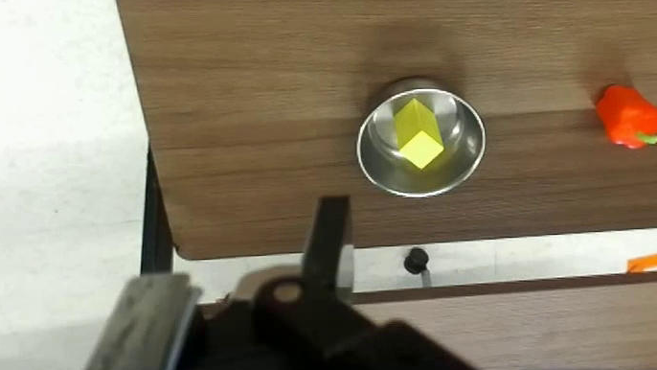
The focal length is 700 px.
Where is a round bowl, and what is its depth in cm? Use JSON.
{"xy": [420, 187], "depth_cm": 71.0}
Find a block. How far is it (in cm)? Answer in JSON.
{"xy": [420, 135], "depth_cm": 64.9}
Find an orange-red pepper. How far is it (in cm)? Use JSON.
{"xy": [627, 115], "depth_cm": 64.8}
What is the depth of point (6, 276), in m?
1.71
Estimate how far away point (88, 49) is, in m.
1.41
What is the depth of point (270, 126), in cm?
68.1
